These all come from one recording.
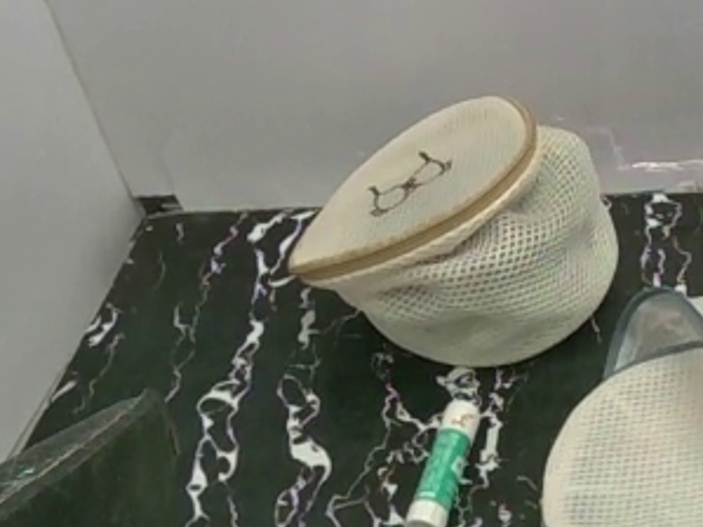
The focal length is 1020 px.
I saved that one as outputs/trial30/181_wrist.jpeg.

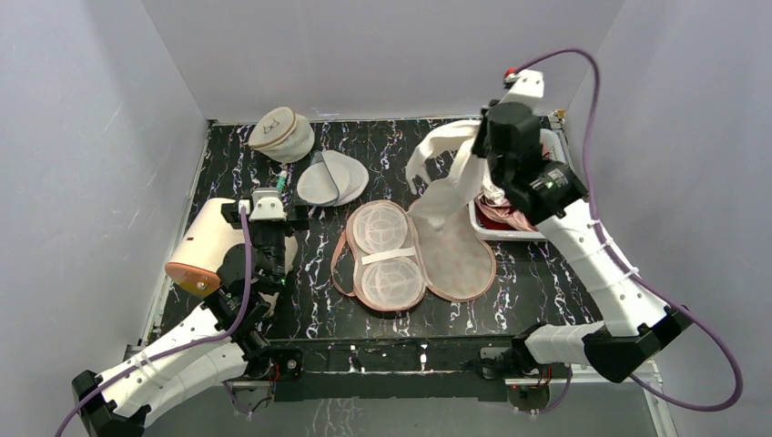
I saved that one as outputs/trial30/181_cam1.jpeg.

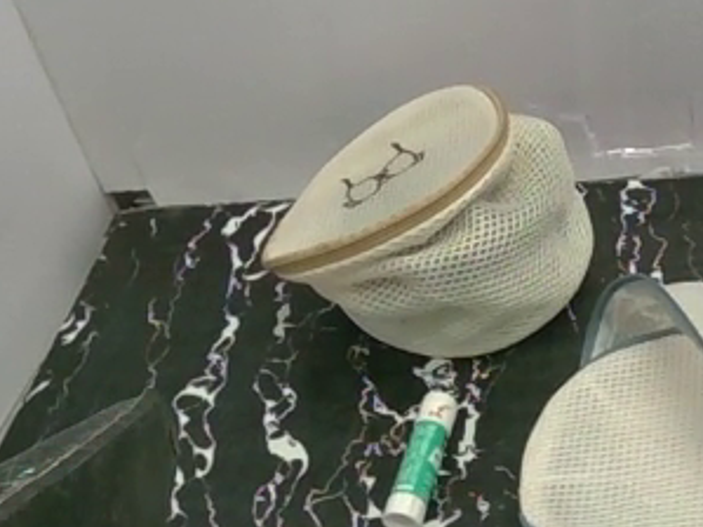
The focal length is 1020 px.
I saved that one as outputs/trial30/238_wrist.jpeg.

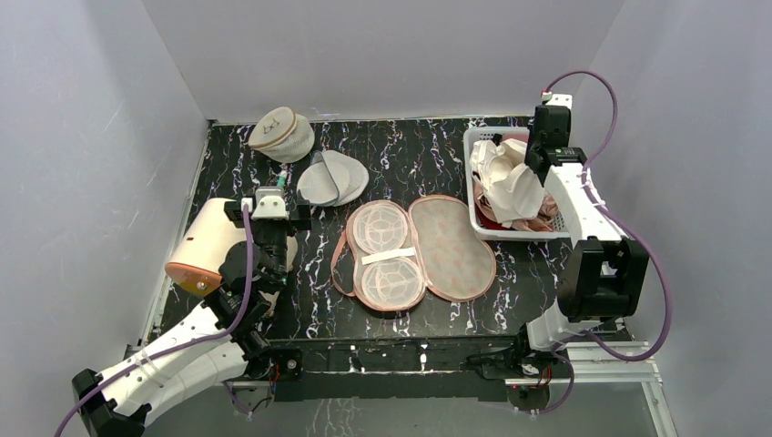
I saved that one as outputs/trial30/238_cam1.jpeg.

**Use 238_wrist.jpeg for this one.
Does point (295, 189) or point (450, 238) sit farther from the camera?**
point (295, 189)

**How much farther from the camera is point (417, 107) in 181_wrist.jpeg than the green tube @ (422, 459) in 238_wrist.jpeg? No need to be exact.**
8 in

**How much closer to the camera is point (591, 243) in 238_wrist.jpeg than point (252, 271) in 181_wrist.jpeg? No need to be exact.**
4 in

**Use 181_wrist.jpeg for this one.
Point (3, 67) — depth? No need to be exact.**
approx. 27 in

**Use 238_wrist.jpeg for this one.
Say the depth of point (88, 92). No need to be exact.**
approx. 30 in

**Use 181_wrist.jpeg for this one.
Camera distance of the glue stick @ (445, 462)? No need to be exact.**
approx. 20 in

